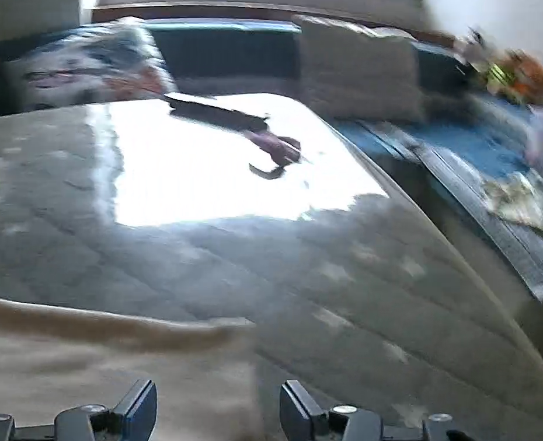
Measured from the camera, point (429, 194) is 1.5 meters away.
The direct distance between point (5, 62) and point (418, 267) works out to 1.9 meters.
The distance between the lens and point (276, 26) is 1.9 meters.
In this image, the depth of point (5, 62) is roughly 1.6 meters.
